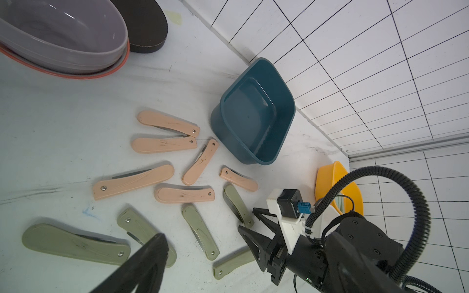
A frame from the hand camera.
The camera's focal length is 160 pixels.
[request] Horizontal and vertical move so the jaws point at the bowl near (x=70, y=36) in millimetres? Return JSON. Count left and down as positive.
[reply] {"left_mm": 212, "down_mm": -111}
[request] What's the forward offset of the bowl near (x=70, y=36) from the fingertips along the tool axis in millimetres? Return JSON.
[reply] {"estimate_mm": 178}
